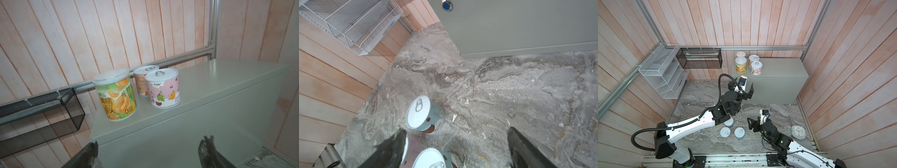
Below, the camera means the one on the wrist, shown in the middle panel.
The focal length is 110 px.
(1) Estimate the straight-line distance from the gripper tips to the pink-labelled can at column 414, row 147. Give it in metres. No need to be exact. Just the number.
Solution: 0.21
